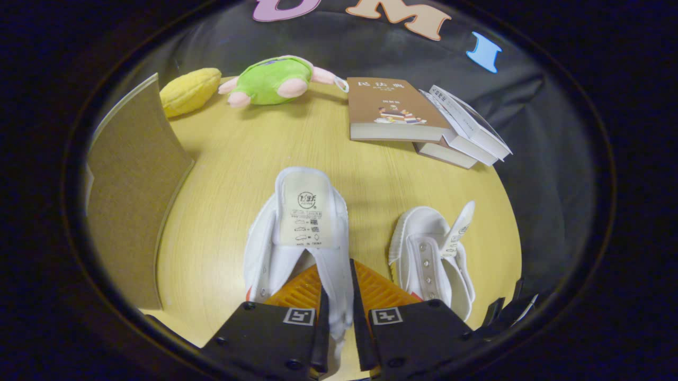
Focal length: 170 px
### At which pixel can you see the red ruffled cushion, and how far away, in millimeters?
Not in view.

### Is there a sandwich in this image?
No.

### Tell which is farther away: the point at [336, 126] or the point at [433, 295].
point at [336, 126]

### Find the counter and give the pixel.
[228, 174]

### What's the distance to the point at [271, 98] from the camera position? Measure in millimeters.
222

